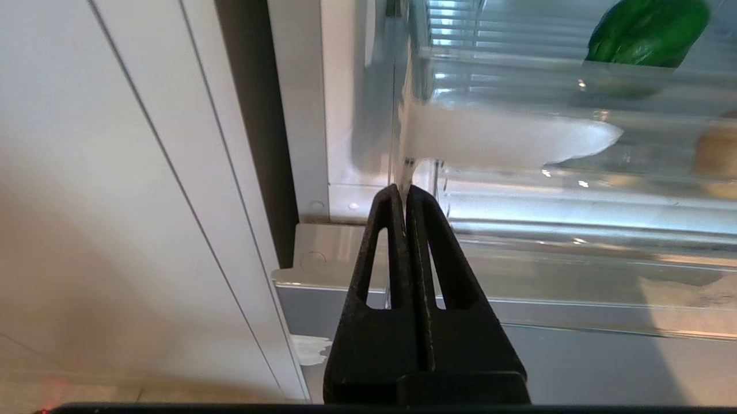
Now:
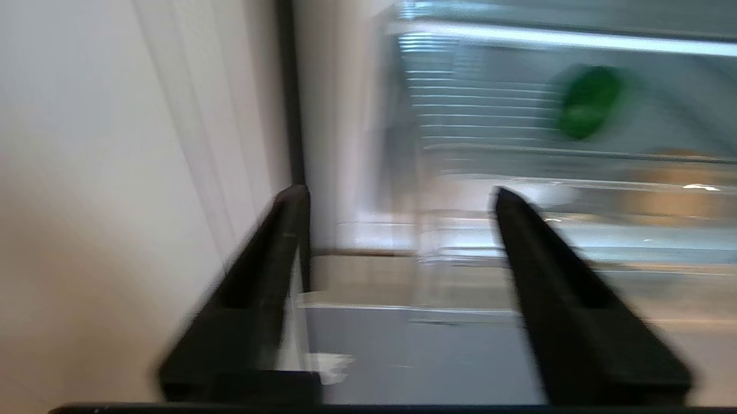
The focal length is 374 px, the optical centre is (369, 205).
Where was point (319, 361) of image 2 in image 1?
[303, 343]
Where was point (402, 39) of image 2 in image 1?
out of view
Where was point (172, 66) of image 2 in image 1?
out of view
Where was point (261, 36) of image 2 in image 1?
out of view
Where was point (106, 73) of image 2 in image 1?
out of view
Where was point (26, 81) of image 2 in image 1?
out of view
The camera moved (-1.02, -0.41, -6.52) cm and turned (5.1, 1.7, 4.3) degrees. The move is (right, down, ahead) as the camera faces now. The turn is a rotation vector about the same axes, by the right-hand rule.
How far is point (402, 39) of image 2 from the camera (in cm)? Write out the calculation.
Match in image 1: out of view, so can't triangulate
Estimated depth: about 25.0 cm
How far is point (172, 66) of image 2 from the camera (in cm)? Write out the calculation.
Match in image 1: out of view, so can't triangulate
Estimated depth: about 26.5 cm
